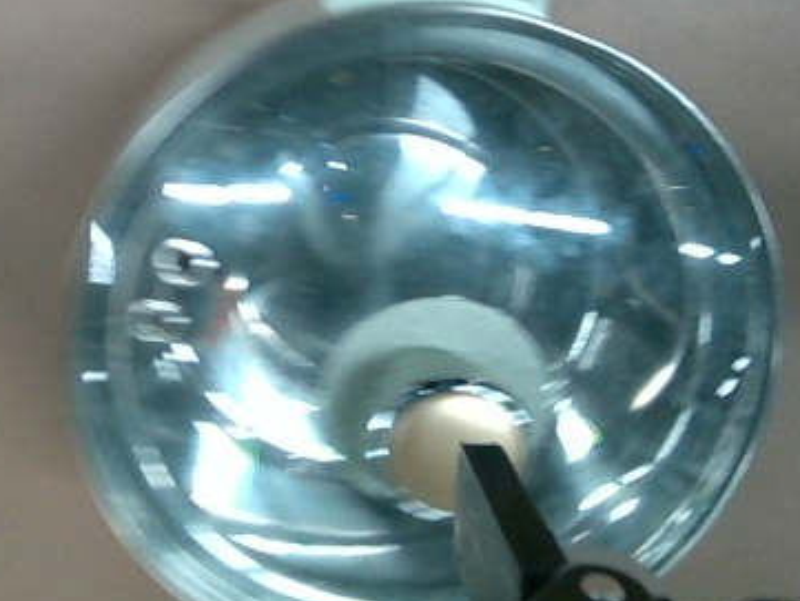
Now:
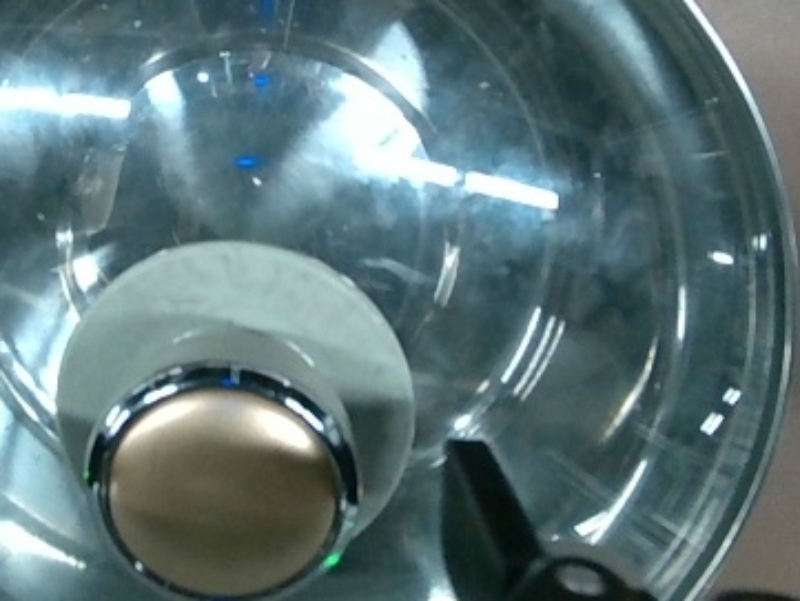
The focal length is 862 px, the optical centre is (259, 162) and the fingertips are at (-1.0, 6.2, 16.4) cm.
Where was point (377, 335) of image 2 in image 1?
[527, 354]
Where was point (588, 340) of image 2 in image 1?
[630, 330]
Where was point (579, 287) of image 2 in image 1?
[620, 292]
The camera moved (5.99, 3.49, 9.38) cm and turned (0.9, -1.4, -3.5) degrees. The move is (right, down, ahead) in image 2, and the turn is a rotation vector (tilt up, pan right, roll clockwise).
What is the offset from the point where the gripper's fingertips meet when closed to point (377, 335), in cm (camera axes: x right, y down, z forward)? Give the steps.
Same point in image 1: (527, 354)
Lens distortion: small
Without the rotation = (527, 354) rotated by (-0.9, 1.4, 3.5) degrees = (539, 387)
Disparity in x = 539 - 377 = 162 px
Pixels from centre = 539 - 259 = 280 px
Depth = (focal length × move right - pixels from centre × move ahead) / disparity = (862 × 5.99 - 280 × 9.38) / 162 = (5163.38 - 2626.4) / 162 = 2536.98 / 162 = 15.7 cm
Right of the camera = (x - centre x) × depth / focal length = (377 - 259) × 15.7 / 862 = 2.1 cm
Down from the camera = (y - centre y) × depth / focal length = (335 - 162) × 15.7 / 862 = 3.2 cm
From the fingertips = (right, down, depth) - fingertips = (2.1, 3.2, 15.7) - (-1.0, 6.2, 16.4) = (3.1, -3.0, -0.7) cm
Between the fingers? no
